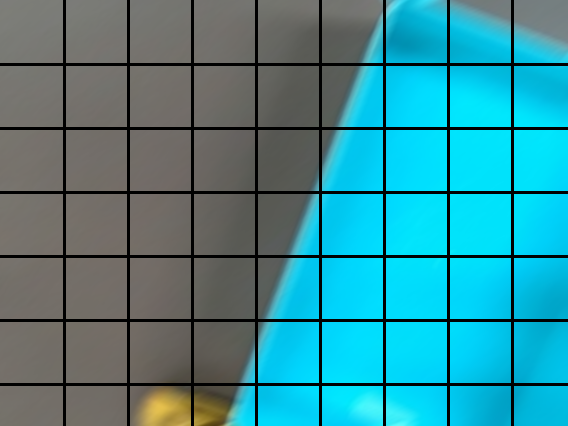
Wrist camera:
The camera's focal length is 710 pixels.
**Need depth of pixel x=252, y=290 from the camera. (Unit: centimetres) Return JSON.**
{"value_cm": 56.2}

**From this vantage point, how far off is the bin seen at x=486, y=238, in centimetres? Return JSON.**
{"value_cm": 55.4}

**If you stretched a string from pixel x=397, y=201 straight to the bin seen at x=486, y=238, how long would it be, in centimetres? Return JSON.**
{"value_cm": 7.6}

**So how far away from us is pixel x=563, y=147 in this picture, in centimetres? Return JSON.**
{"value_cm": 54.1}

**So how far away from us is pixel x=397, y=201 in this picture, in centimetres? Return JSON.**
{"value_cm": 54.8}

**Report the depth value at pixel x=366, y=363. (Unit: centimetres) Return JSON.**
{"value_cm": 57.5}

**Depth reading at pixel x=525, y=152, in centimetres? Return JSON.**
{"value_cm": 54.1}

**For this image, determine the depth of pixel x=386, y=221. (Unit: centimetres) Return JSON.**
{"value_cm": 55.1}

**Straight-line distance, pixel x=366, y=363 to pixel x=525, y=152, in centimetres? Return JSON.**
{"value_cm": 20.5}

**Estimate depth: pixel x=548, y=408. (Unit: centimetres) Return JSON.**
{"value_cm": 53.6}

